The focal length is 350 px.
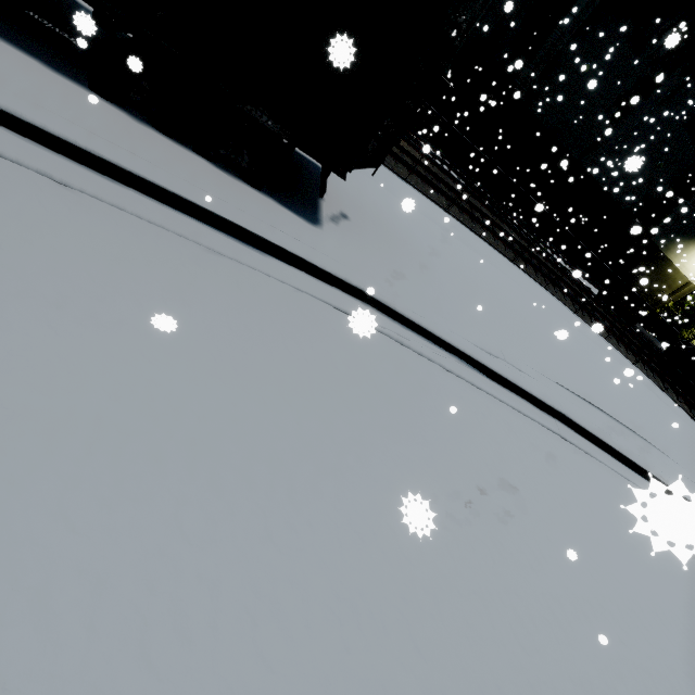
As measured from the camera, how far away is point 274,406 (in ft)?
10.8

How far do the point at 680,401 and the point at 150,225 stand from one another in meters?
22.6

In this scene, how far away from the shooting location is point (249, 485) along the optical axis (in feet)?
8.86

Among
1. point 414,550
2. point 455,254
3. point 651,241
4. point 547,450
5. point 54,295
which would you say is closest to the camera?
point 54,295

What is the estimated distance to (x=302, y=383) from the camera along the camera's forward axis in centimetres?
369

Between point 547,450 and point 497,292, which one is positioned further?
point 497,292

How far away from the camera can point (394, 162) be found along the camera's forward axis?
12352mm

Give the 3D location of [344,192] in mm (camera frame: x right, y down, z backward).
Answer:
(-58, -3291, -7391)

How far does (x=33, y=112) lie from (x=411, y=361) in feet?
16.8

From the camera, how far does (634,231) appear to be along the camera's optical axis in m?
7.09

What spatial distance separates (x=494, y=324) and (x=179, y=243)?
6.40 meters

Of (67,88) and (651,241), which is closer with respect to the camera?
(67,88)

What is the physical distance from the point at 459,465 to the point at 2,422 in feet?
14.0

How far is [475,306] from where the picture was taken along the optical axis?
25.1 feet

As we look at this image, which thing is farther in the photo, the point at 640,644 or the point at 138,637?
the point at 640,644

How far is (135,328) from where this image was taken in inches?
117

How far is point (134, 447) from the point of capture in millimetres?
2404

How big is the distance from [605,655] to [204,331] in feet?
17.9

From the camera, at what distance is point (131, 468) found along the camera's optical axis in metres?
2.32

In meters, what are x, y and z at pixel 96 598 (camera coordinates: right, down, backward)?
(-1.36, 1.36, -1.87)

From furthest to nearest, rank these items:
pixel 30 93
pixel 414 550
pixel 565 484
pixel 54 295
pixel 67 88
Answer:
pixel 565 484 → pixel 67 88 → pixel 30 93 → pixel 414 550 → pixel 54 295

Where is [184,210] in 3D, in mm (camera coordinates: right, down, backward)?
(-1980, -1665, -4211)

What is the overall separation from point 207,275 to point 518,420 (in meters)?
5.44
